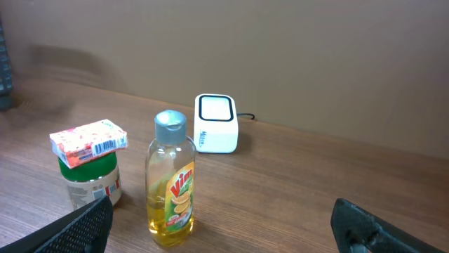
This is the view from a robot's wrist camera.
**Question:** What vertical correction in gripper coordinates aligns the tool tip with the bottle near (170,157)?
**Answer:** Down: 5.2 cm.

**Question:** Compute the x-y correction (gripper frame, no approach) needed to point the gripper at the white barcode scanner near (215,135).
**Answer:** Left: 1.5 cm, then down: 13.6 cm.

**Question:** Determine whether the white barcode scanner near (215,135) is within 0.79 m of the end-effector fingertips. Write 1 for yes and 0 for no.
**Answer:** 1

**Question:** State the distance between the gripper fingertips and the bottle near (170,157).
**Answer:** 14.4 cm.

